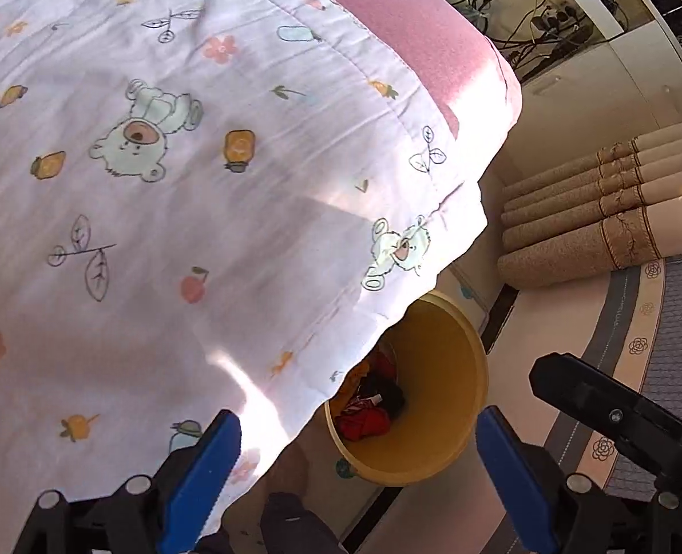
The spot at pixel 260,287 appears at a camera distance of 15.1 cm.
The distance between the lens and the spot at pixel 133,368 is 12.3 cm.
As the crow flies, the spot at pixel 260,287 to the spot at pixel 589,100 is 92.5 cm.
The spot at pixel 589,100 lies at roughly 63.3 cm from the camera.
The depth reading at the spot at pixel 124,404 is 11.9 cm.
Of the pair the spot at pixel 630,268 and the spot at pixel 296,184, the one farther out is the spot at pixel 630,268.
